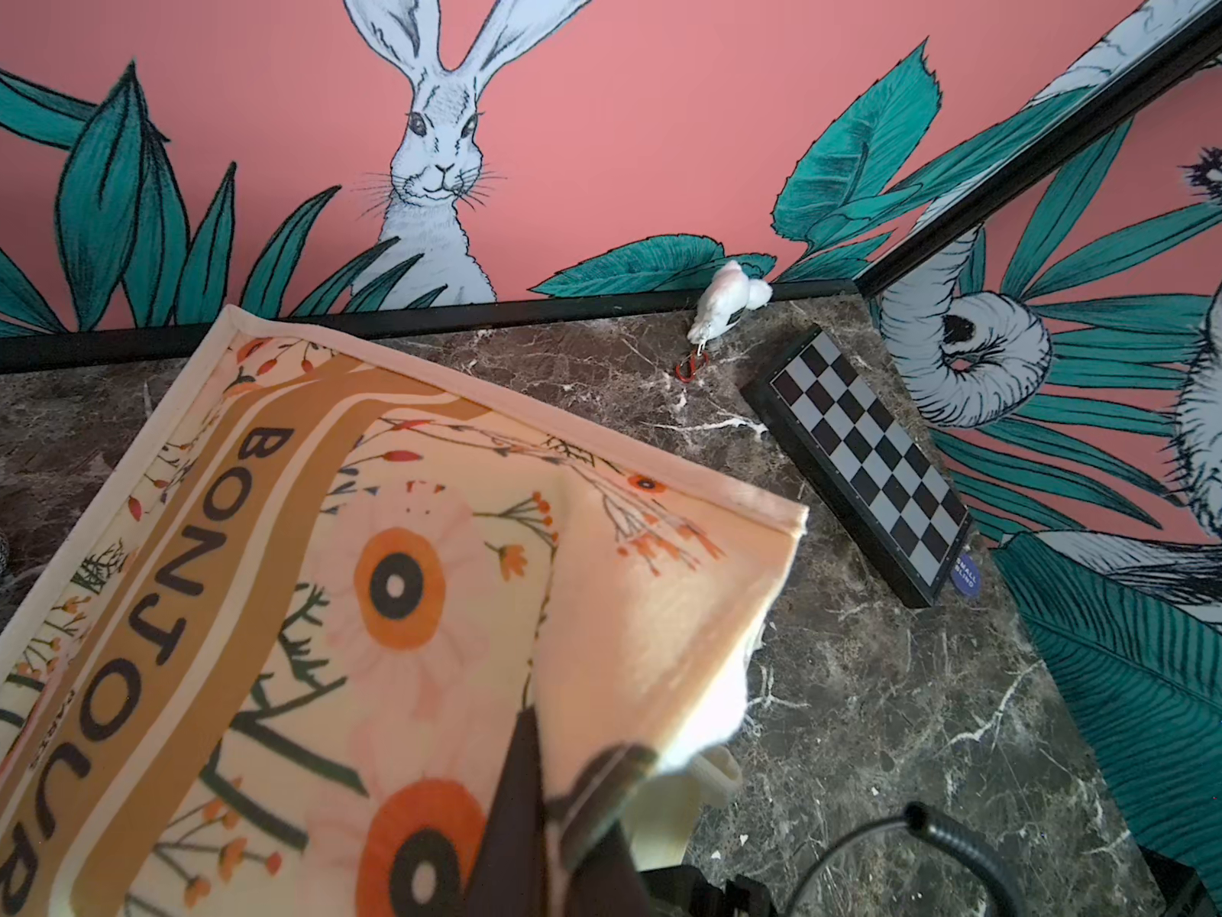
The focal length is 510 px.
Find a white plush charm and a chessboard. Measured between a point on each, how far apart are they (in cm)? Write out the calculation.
White plush charm: pixel (735, 294), depth ~ 53.1 cm
Chessboard: pixel (903, 513), depth ~ 55.8 cm
Difference across the image ~ 29.0 cm
Depth difference = 55.8 - 53.1 = 2.7 cm
Total distance = sqrt(difference across the image**2 + depth difference**2) = sqrt(29.0**2 + 2.7**2) = 29.1 cm
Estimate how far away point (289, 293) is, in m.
0.423
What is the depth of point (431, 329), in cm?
48.3
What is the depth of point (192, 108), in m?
0.278
